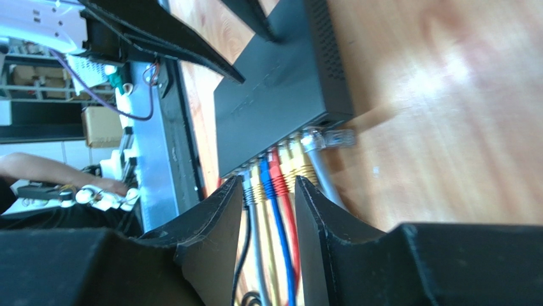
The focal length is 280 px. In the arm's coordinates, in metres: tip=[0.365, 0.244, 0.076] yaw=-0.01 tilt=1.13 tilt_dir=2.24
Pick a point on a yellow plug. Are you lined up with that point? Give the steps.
Yellow plug: pixel (300, 162)
Spot straight below the gripper: (326, 173)
Error right in the image ≈ -0.017 m
Error up in the image ≈ 0.006 m
Image right, in the arm's axes = (cos(yaw), sin(yaw)) = (cos(-0.01), sin(-0.01)) = (1.000, -0.010)
Image up, in the arm's axes = (-sin(yaw), cos(yaw)) = (0.010, 1.000)
Move = error right × image right + error up × image up = -0.017 × (1.000, -0.010) + 0.006 × (0.010, 1.000) = (-0.017, 0.006) m
Goal = tip + move = (0.365, 0.244) + (-0.017, 0.006) = (0.348, 0.250) m
Length of the move = √((-0.017)² + 0.006²) = 0.018 m
Lined up (within 0.02 m)? 0.018 < 0.02, so yes
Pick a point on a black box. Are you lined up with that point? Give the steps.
Black box: pixel (293, 95)
Spot straight below the gripper: (326, 173)
Error right in the image ≈ -0.022 m
Error up in the image ≈ 0.051 m
Image right, in the arm's axes = (cos(yaw), sin(yaw)) = (cos(-0.01), sin(-0.01)) = (1.000, -0.010)
Image up, in the arm's axes = (-sin(yaw), cos(yaw)) = (0.010, 1.000)
Move = error right × image right + error up × image up = -0.022 × (1.000, -0.010) + 0.051 × (0.010, 1.000) = (-0.021, 0.051) m
Goal = tip + move = (0.365, 0.244) + (-0.021, 0.051) = (0.344, 0.295) m
Length of the move = √((-0.021)² + 0.051²) = 0.055 m
Lined up (within 0.02 m)? 0.055 ≥ 0.02, so no
